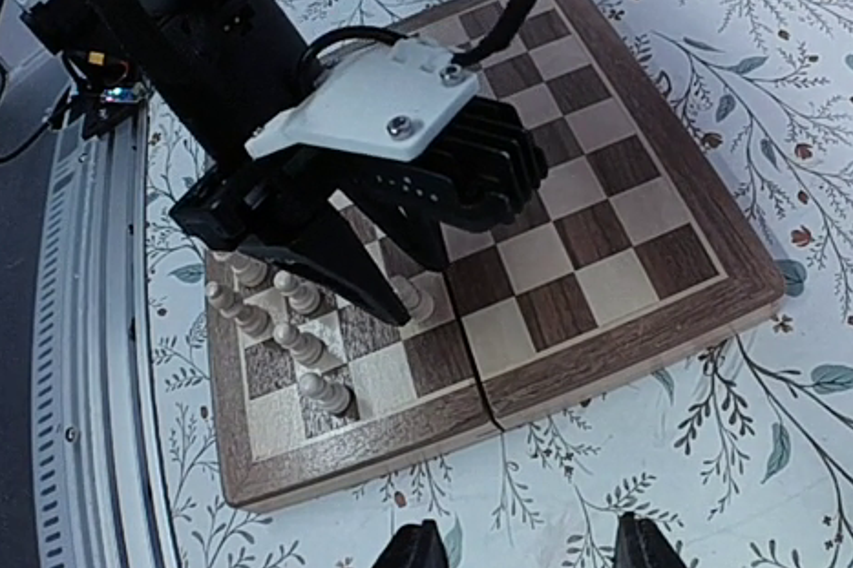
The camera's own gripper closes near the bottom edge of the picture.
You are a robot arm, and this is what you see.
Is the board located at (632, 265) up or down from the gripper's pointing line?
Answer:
Down
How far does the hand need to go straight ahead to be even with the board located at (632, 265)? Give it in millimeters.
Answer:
Roughly 187 millimeters
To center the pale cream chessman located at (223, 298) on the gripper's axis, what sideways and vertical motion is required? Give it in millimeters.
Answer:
Left by 145 millimeters; down by 64 millimeters
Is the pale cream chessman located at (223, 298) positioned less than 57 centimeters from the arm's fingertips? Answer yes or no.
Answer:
Yes
